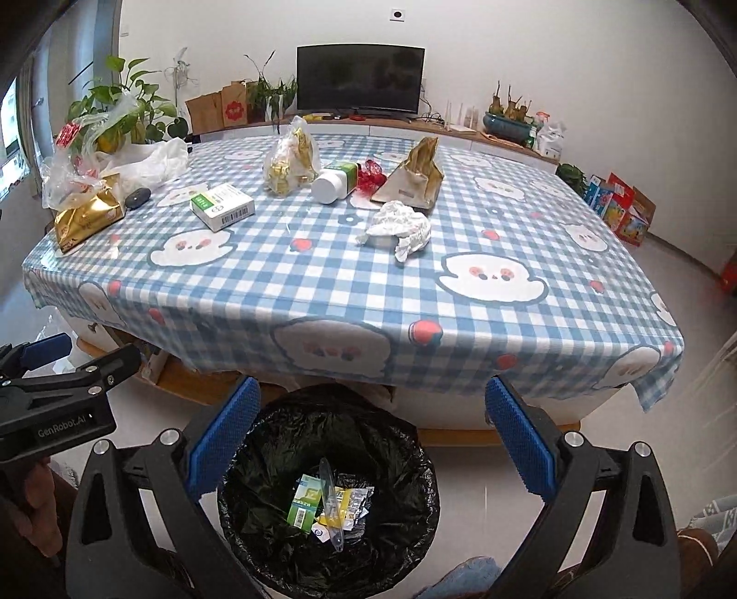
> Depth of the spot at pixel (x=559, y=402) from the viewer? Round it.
Roughly 14 inches.
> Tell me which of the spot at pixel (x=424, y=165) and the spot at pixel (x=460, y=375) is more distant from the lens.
The spot at pixel (x=424, y=165).
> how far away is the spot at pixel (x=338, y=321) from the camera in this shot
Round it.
Roughly 9 inches.
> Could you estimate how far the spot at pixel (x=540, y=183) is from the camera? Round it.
Roughly 21 inches.
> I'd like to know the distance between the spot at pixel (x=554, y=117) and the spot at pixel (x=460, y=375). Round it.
Roughly 77 inches.
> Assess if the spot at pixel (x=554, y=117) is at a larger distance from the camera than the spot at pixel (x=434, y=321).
Yes.
